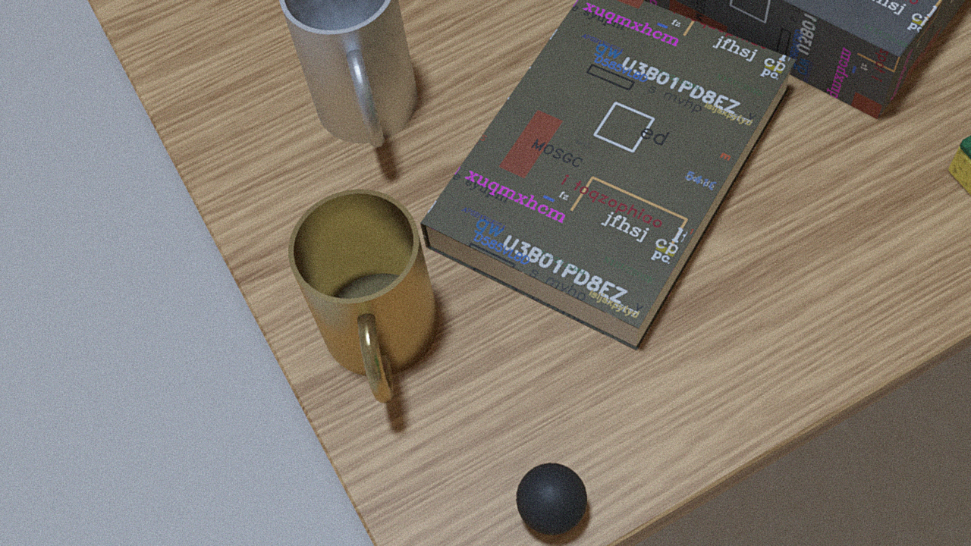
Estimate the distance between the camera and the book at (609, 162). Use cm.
74.9 cm
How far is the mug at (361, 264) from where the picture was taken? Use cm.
74.1 cm
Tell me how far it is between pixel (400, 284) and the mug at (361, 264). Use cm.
10.2 cm
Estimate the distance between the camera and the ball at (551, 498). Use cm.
63.9 cm
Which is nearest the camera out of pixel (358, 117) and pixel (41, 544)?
pixel (358, 117)
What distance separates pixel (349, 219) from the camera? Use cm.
69.4 cm
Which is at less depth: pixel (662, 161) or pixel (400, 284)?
pixel (400, 284)
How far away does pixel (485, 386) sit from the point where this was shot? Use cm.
71.6 cm
